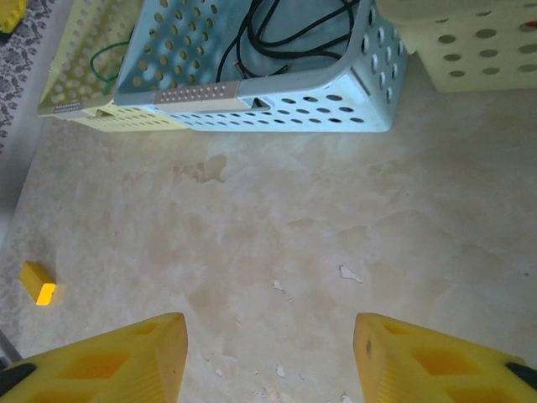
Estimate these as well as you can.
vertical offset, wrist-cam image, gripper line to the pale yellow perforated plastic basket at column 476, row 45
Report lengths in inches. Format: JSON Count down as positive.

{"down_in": -2.9}

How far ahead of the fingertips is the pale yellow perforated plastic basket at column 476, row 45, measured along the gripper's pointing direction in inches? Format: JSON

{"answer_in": 3.6}

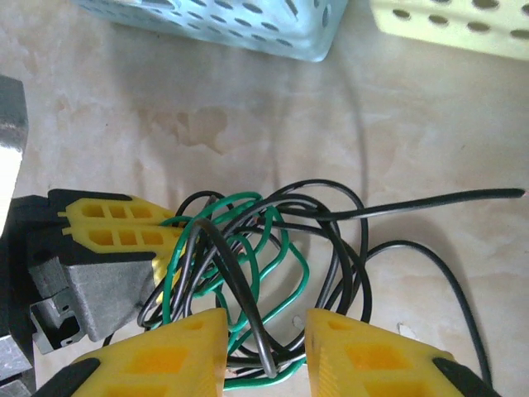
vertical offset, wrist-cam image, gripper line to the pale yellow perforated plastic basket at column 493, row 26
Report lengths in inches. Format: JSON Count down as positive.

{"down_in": -3.1}

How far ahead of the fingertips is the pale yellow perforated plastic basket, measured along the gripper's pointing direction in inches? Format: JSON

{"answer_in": 2.5}

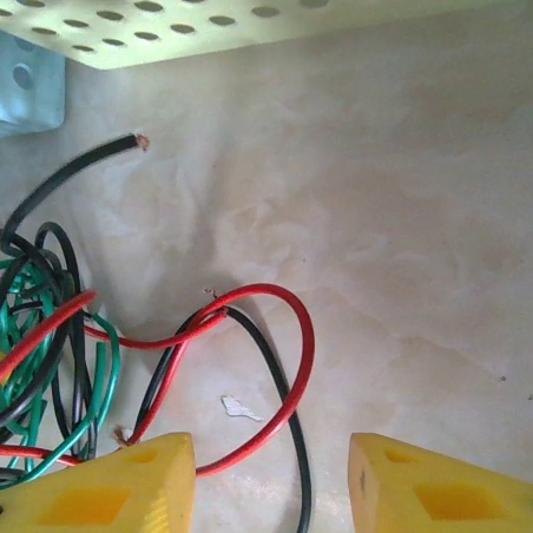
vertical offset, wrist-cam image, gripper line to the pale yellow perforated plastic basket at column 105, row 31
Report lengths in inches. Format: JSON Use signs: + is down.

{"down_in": -3.2}

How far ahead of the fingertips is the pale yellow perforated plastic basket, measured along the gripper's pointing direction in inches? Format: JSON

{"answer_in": 3.9}

